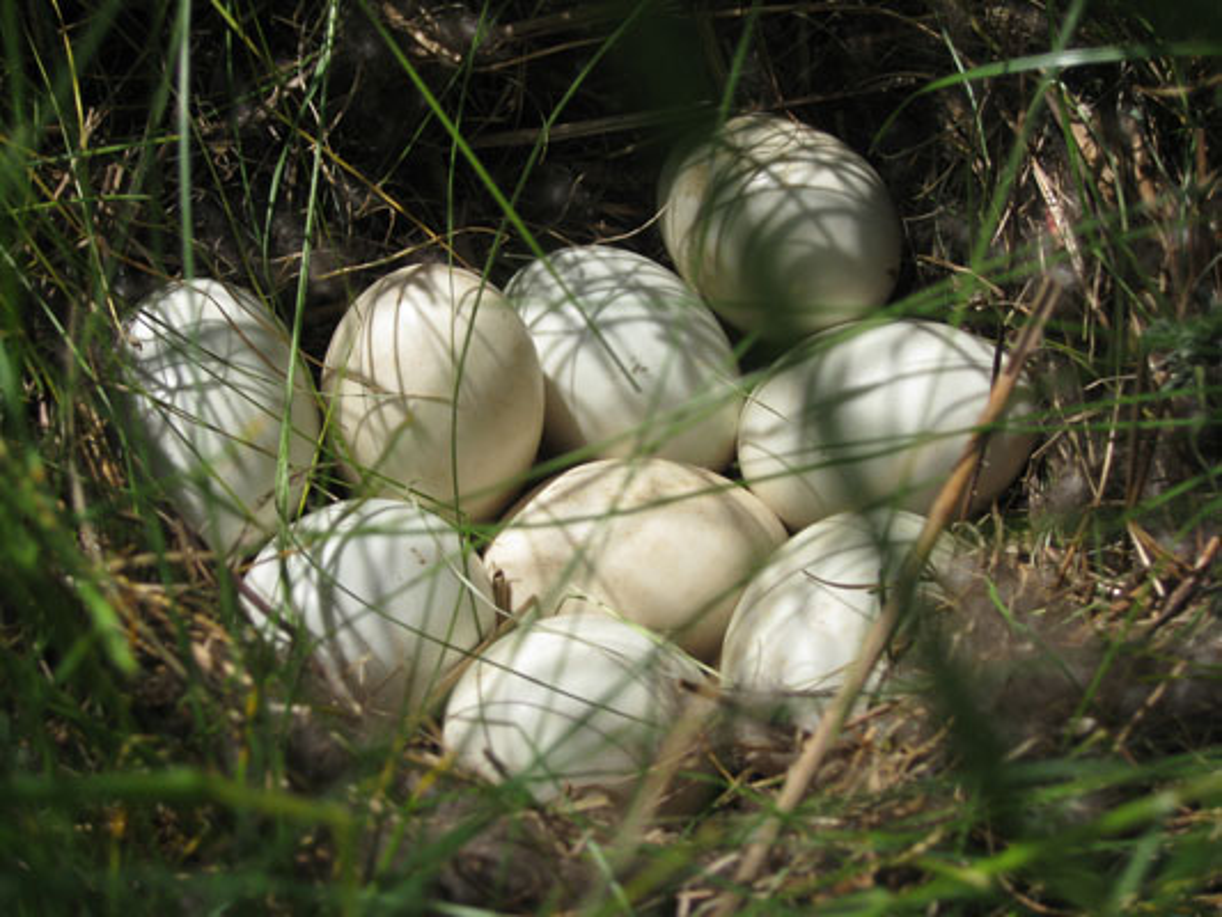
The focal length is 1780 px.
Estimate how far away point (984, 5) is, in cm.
37.4
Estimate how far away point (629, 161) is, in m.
0.429
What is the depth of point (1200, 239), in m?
0.337
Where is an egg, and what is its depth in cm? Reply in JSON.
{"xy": [879, 422], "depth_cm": 35.7}
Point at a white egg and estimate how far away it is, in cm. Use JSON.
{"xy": [638, 546], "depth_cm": 35.2}
